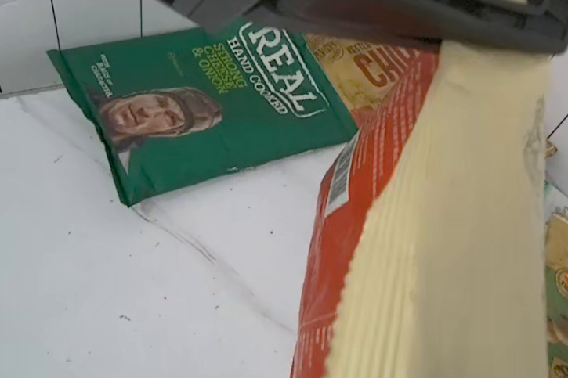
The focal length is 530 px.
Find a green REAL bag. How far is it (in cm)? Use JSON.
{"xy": [199, 106], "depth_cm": 52.3}
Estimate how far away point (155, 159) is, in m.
0.461
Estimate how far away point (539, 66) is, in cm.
14.7
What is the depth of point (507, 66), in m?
0.141
